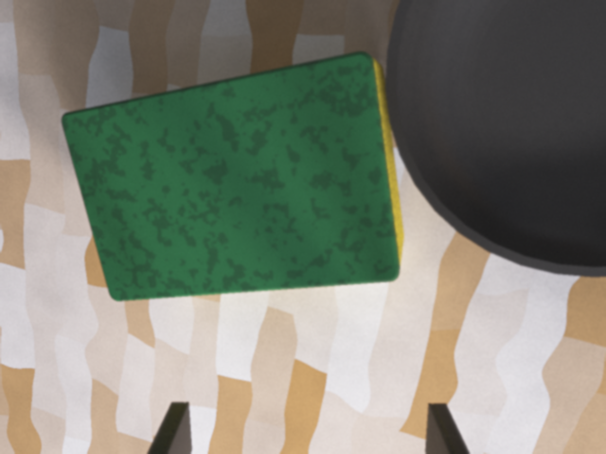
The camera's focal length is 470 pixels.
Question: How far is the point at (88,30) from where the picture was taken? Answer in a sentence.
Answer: The camera is separated from the point at (88,30) by 168 millimetres.

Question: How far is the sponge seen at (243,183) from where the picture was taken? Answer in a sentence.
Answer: The camera is separated from the sponge seen at (243,183) by 127 millimetres.

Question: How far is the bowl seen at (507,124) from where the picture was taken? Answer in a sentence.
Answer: The camera is separated from the bowl seen at (507,124) by 139 millimetres.

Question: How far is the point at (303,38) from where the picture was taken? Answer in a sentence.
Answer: The camera is separated from the point at (303,38) by 151 millimetres.

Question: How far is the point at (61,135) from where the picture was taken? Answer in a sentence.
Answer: The camera is separated from the point at (61,135) by 182 millimetres.

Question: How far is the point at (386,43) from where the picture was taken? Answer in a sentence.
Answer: The camera is separated from the point at (386,43) by 145 millimetres.

